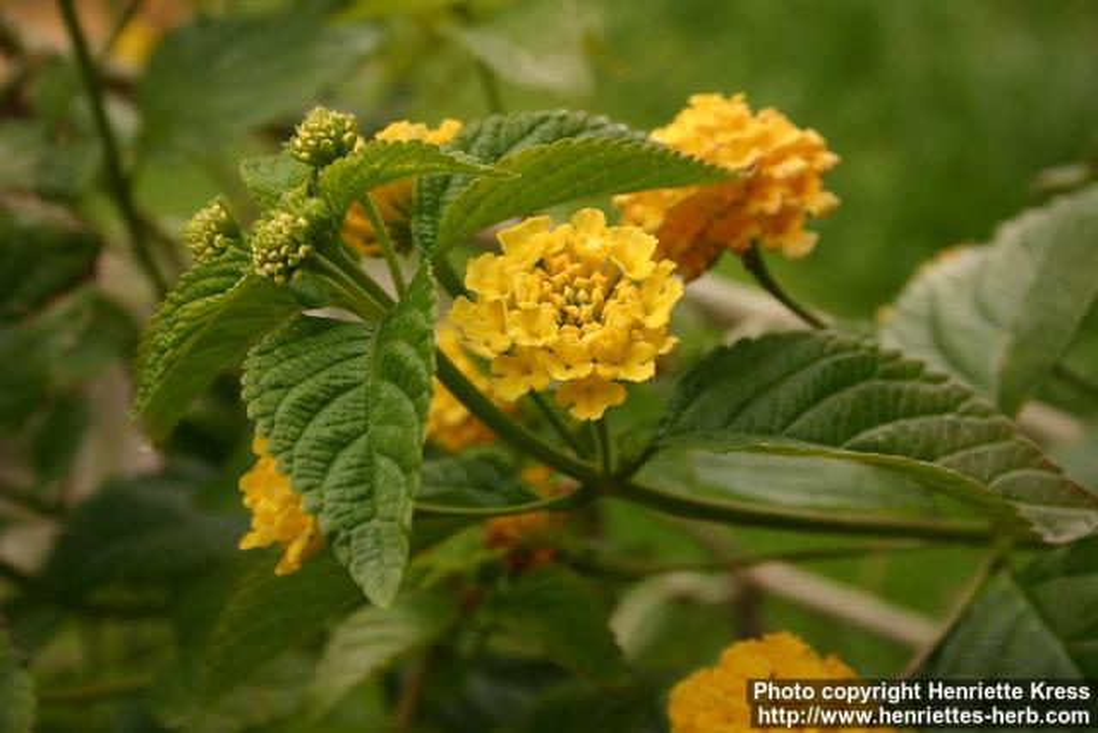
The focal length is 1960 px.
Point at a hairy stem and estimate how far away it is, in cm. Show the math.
Location: (385, 242)
Opposite edges: (366, 194), (404, 296)
Span in the image = √((404 − 366)² + (296 − 194)²) = 109 px
True span ≈ 1.5 cm
Distance = focal length × true span ÷ span in the image = 1960 × 1.5 ÷ 109 = 27.0 cm
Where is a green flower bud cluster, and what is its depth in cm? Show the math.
Location: (287, 239)
Opposite edges: (261, 273), (318, 199)
Span in the image = √((318 − 261)² + (273 − 199)²) = 93 px
True span ≈ 1.2 cm
Distance = focal length × true span ÷ span in the image = 1960 × 1.2 ÷ 93 = 25.3 cm
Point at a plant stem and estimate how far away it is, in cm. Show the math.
Location: (798, 515)
Opposite edges: (603, 491), (990, 536)
Span in the image = √((990 − 603)² + (536 − 491)²) = 390 px
True span ≈ 6.1 cm
Distance = focal length × true span ÷ span in the image = 1960 × 6.1 ÷ 390 = 30.7 cm
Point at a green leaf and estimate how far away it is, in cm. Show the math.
Location: (354, 426)
Opposite edges: (343, 323), (378, 605)
Span in the image = √((378 − 343)² + (605 − 323)²) = 284 px
True span ≈ 3.7 cm
Distance = focal length × true span ÷ span in the image = 1960 × 3.7 ÷ 284 = 25.5 cm
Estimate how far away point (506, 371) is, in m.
0.264
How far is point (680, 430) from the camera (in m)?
0.288
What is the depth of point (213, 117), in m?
0.407
